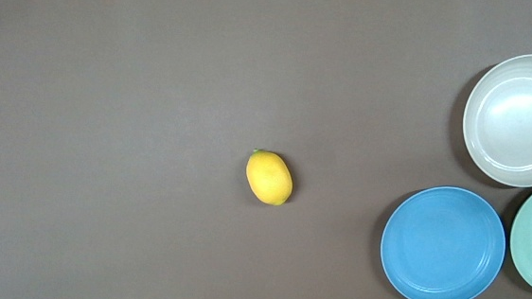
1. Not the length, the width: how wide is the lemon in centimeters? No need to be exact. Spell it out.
Seven centimetres
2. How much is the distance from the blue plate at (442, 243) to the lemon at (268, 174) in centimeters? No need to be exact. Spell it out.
Thirty-one centimetres
